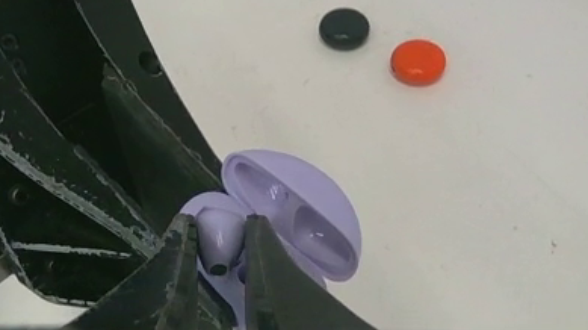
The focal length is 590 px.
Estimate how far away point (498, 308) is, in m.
0.405
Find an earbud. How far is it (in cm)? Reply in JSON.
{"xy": [218, 226], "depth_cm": 14.5}
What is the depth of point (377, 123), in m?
0.514
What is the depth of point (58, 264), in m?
0.194
